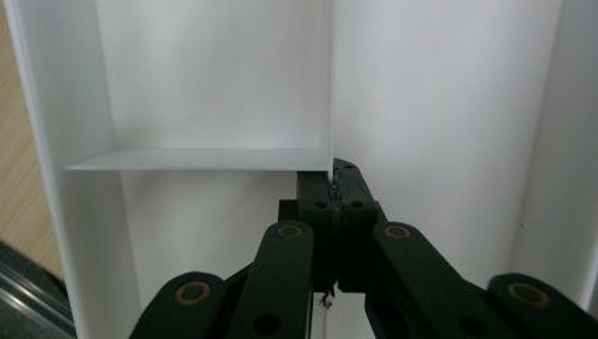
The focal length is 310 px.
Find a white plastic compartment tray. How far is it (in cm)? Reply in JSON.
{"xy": [172, 86], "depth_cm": 15.6}
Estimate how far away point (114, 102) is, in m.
0.160
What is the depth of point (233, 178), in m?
0.165
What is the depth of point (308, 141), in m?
0.161
